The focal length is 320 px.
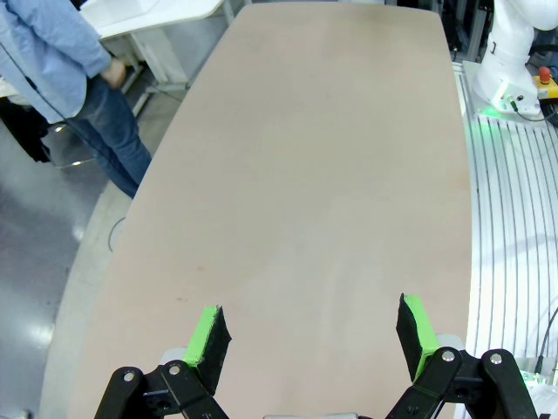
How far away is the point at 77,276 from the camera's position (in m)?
1.609

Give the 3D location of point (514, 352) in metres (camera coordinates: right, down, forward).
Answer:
(0.452, 0.263, 0.446)

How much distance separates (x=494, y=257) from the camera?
537mm

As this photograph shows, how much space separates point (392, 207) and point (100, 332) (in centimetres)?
53.7

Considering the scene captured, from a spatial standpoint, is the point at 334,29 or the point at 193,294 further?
the point at 334,29

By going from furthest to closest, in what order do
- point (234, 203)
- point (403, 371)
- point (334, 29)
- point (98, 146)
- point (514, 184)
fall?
point (98, 146)
point (334, 29)
point (514, 184)
point (234, 203)
point (403, 371)

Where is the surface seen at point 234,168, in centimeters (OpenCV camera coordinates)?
(-8.2, -8.5, 56.7)

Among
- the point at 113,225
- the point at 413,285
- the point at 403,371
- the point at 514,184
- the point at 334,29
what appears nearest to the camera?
the point at 403,371

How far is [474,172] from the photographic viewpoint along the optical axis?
0.630 meters

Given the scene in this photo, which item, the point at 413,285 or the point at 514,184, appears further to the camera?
the point at 514,184

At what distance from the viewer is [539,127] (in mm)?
650

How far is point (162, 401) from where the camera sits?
88mm

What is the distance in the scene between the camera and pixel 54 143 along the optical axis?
2.235m

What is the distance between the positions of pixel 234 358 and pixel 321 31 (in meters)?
0.764

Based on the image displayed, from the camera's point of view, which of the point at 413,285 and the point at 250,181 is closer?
the point at 413,285

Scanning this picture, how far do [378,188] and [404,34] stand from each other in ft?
1.580

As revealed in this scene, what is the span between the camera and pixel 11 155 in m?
2.393

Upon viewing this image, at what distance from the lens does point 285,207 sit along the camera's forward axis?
0.511 metres

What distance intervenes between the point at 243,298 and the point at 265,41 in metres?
0.641

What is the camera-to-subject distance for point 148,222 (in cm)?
54.9

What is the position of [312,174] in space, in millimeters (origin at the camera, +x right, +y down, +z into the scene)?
(56, -69, 531)

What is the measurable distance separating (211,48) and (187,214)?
217.4 cm

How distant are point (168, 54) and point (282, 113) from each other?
1728 mm
